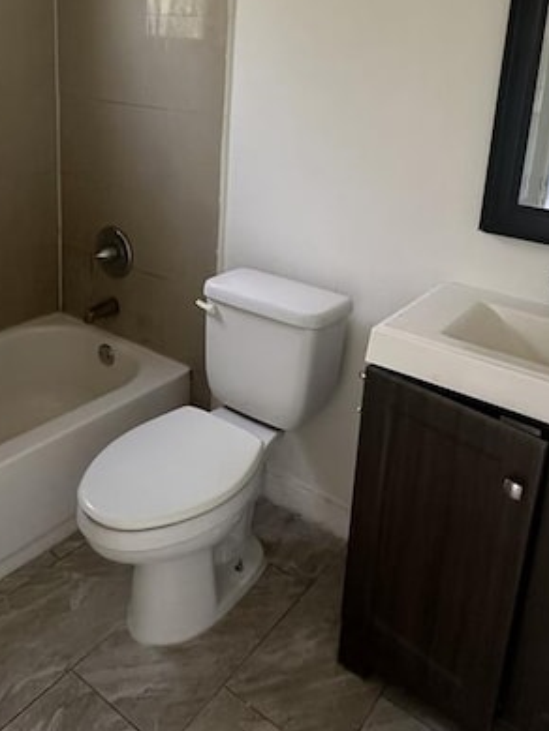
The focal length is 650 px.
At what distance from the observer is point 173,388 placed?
2.39m

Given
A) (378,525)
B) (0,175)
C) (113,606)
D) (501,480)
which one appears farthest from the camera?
(0,175)

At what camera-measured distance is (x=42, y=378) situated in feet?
9.01

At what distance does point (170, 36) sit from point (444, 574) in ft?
5.75

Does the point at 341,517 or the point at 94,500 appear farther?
the point at 341,517

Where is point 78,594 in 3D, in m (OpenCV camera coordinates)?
(-0.55, 0.60, 2.00)

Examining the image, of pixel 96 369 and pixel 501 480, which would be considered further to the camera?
pixel 96 369

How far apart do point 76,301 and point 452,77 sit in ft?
5.96

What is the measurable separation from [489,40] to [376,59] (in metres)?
0.31

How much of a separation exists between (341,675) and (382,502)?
0.53m

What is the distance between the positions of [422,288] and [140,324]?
118 cm

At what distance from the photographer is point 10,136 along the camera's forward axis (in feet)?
7.66

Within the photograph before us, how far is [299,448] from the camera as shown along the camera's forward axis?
2.28 metres

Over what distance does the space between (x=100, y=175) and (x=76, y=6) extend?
0.64 m

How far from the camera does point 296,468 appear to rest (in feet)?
7.61

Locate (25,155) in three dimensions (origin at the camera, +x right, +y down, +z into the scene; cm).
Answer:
(-97, -83, 242)

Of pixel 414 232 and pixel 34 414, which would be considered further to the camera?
pixel 34 414

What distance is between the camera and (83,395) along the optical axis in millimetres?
2728

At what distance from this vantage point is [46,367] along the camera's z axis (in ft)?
8.97

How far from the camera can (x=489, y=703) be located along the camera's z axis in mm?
1541

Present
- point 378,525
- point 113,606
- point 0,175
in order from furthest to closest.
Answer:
1. point 0,175
2. point 113,606
3. point 378,525

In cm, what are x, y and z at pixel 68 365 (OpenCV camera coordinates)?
(-85, -3, 274)

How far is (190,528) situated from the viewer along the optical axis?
1655mm
